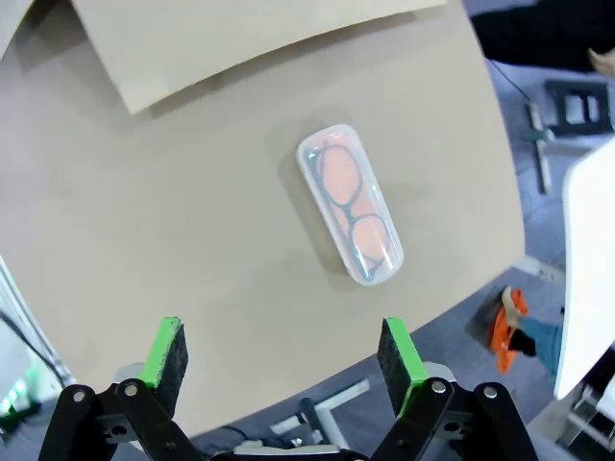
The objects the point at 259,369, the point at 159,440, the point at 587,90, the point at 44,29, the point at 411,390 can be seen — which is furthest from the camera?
the point at 587,90

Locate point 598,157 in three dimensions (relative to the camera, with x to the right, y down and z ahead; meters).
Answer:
(0.562, -0.156, 0.494)

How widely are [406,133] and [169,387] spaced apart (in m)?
0.332

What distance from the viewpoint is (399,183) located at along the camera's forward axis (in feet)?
1.186

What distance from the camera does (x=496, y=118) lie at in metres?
0.383

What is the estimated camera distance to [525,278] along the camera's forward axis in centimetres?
169.0

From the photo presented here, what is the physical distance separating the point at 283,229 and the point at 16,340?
0.468m

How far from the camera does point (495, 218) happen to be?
16.30 inches

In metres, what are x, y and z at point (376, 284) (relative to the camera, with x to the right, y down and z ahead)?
(0.075, 0.052, 0.379)

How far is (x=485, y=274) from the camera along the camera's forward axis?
43.1 centimetres

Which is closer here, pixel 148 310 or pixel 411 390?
pixel 411 390

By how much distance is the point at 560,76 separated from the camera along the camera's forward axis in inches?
60.02

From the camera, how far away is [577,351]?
0.613 meters

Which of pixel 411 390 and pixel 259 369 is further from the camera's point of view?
pixel 259 369

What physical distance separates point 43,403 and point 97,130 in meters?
0.488

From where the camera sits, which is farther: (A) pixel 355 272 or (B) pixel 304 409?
(B) pixel 304 409

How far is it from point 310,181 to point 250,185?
2.23 inches

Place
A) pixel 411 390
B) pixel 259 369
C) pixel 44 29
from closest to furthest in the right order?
pixel 411 390 → pixel 44 29 → pixel 259 369

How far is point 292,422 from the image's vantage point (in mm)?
1432

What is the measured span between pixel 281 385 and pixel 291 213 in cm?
19.8

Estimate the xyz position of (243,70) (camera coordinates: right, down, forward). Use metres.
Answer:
(-0.059, -0.154, 0.292)

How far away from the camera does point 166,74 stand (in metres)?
0.238

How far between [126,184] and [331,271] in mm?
219
